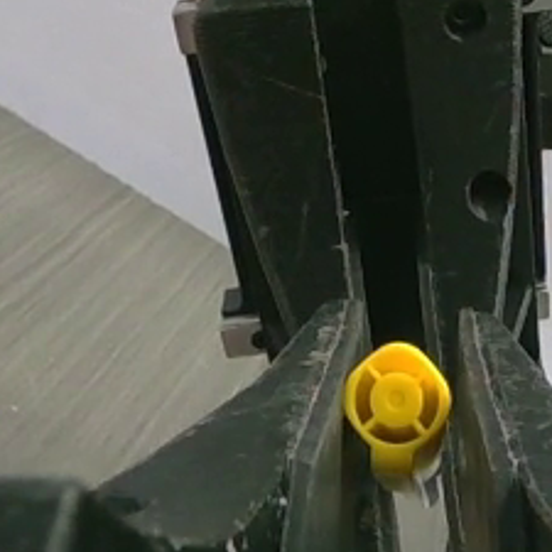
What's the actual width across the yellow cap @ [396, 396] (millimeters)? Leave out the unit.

12

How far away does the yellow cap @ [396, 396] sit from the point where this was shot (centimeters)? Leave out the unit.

11.1

